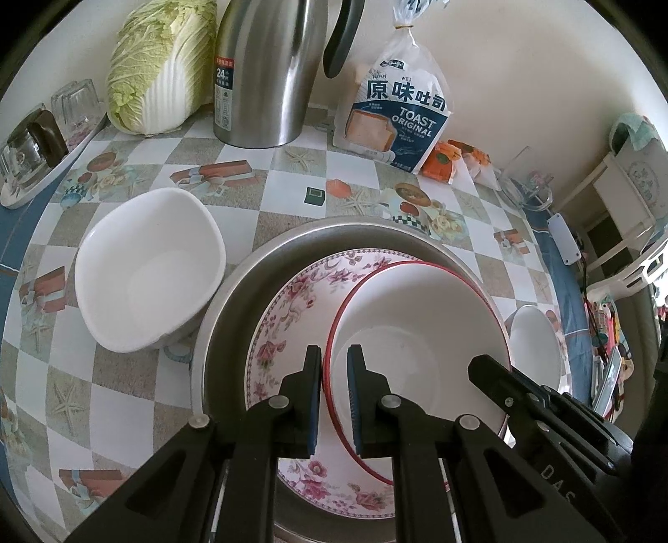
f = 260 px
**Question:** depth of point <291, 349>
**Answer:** 6.1 inches.

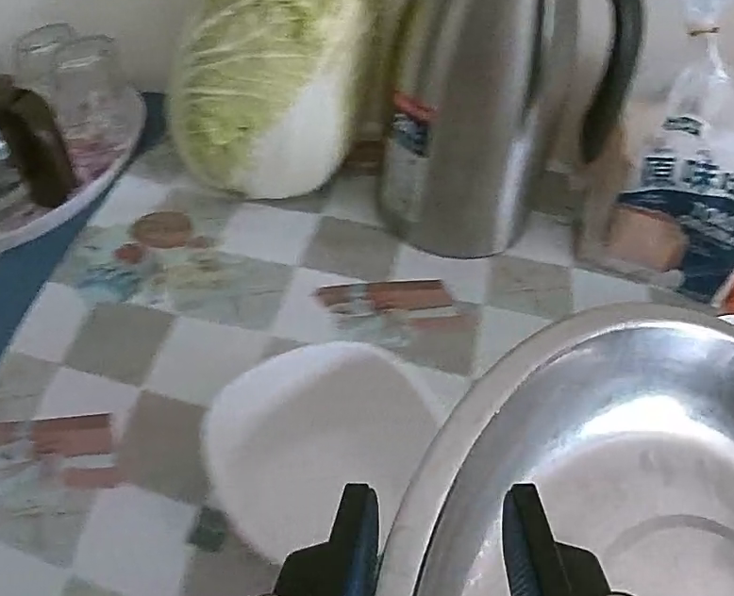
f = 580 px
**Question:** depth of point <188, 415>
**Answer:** 13.1 inches.

